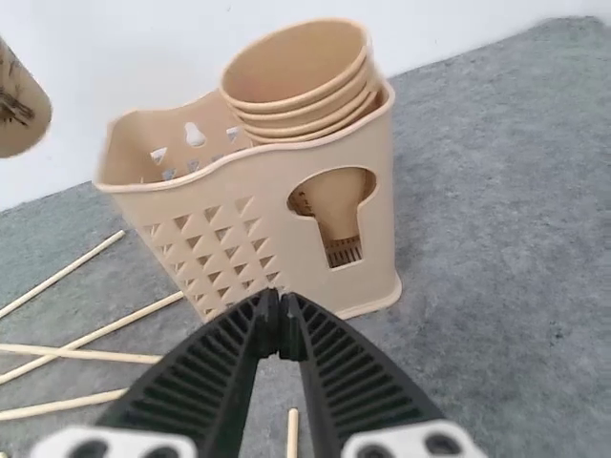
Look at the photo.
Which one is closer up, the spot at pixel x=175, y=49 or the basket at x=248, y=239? the basket at x=248, y=239
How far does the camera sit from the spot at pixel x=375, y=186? 9.2 inches
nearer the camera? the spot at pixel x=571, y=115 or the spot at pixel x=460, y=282 the spot at pixel x=460, y=282
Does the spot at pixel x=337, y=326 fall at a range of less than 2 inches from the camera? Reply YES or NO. NO
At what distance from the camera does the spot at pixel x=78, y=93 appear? 17.5 inches
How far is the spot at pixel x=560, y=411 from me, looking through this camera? 9.4 inches
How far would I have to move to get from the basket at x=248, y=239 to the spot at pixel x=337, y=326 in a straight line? 5.2 inches
